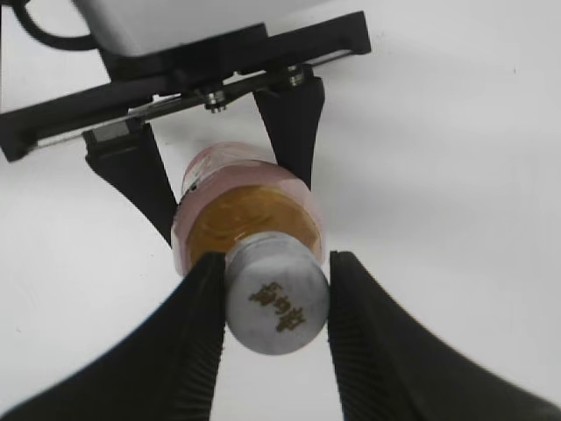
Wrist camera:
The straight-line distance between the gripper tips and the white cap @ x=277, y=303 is 13mm.
